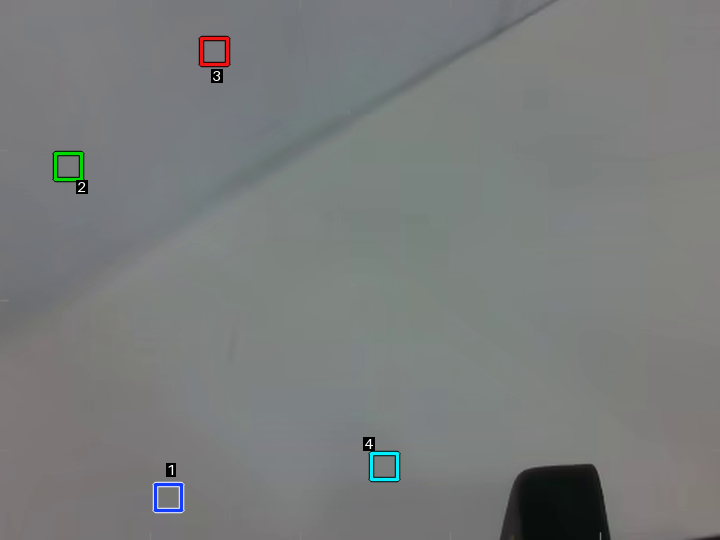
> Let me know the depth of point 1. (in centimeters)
36.1 cm.
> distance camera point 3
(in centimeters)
35.6 cm.
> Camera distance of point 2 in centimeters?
33.0 cm.
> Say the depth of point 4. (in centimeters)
36.7 cm.
